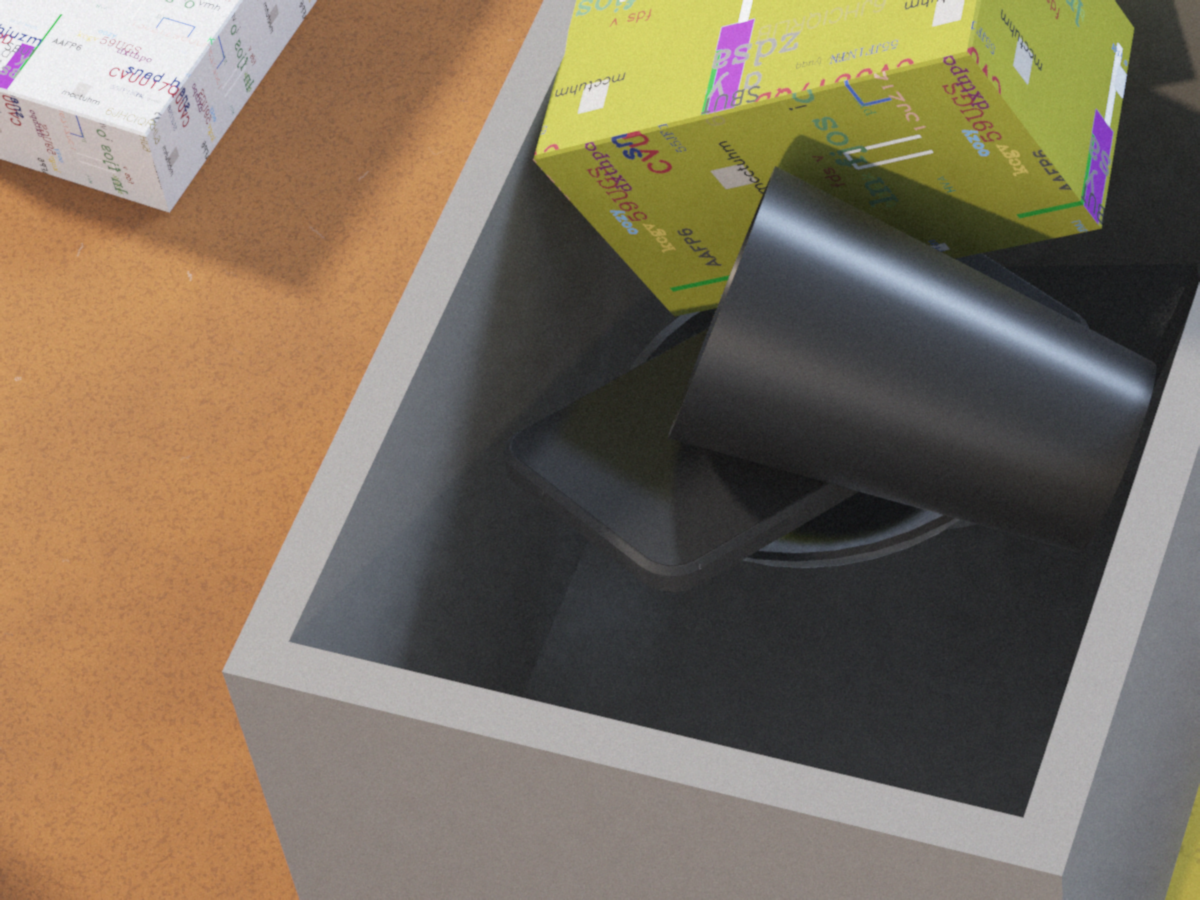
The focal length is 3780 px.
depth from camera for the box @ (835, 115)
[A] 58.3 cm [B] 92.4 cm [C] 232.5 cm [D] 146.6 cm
B
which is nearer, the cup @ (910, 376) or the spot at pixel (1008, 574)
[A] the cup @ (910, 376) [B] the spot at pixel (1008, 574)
A
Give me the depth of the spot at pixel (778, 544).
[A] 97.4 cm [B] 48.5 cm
A
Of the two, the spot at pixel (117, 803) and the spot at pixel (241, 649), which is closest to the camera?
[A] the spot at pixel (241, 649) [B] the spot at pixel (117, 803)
A
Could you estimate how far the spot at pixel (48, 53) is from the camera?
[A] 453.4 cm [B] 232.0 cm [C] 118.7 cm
C
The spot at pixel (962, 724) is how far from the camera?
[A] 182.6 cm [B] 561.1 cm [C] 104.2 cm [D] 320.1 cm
C
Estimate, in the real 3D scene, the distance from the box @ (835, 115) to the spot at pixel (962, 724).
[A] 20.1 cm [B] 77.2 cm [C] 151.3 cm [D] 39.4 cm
A
